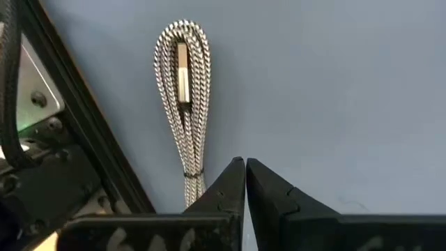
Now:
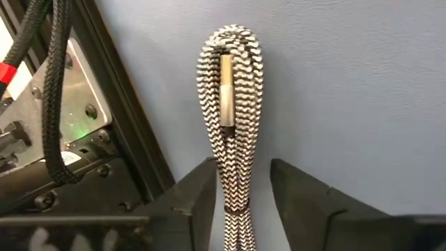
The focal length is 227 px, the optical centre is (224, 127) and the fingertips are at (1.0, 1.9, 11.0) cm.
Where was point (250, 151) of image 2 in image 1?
[204, 122]
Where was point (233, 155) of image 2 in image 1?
[190, 126]
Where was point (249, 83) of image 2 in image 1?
[201, 66]
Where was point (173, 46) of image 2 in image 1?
[122, 36]
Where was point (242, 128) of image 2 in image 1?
[197, 103]
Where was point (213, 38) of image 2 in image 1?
[169, 30]
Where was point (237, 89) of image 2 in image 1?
[193, 70]
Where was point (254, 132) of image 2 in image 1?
[206, 105]
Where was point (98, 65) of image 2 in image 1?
[43, 53]
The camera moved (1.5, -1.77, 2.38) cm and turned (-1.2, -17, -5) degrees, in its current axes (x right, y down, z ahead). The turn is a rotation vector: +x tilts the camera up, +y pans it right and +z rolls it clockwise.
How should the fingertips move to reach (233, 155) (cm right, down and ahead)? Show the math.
Match in image 1: (190, 126)
Lens distortion: small
With the camera's turn undone = (190, 126) rotated by (1.2, 17, 5) degrees = (258, 121)
Disparity in y = 121 − 155 = -34 px
Pixels from centre = 121 − 127 = -6 px
Depth = (focal length × move down − pixels from centre × move ahead) ÷ disparity = (227 × (-1.77) − (-6) × 2.38) ÷ (-34) = (-401.79 − (-14.28)) ÷ (-34) = -387.51 ÷ (-34) = 11.4 cm
Right of the camera = (x − centre x) × depth ÷ focal length = (233 − 224) × 11.4 ÷ 227 = 0.5 cm
Down from the camera = (y − centre y) × depth ÷ focal length = (155 − 127) × 11.4 ÷ 227 = 1.4 cm
From the fingertips = (right, down, depth) − fingertips = (0.5, 1.4, 11.4) − (1.0, 1.9, 11.0) = (-0.5, -0.5, 0.4) cm
Between the fingers? maybe
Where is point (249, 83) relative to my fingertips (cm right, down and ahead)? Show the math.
Match in image 1: (201, 66)
Lens distortion: small
With the camera's turn undone = (201, 66) rotated by (1.2, 17, 5) degrees = (275, 61)
Disparity in x = 275 − 249 = 26 px
Pixels from centre = 275 − 224 = 51 px
Depth = (focal length × move right − pixels from centre × move ahead) ÷ disparity = (227 × 1.5 − 51 × 2.38) ÷ 26 = (340.5 − 121.38) ÷ 26 = 219.12 ÷ 26 = 8.4 cm
Right of the camera = (x − centre x) × depth ÷ focal length = (249 − 224) × 8.4 ÷ 227 = 0.9 cm
Down from the camera = (y − centre y) × depth ÷ focal length = (83 − 127) × 8.4 ÷ 227 = -1.6 cm
From the fingertips = (right, down, depth) − fingertips = (0.9, -1.6, 8.4) − (1.0, 1.9, 11.0) = (-0.1, -3.5, -2.6) cm
Between the fingers? no
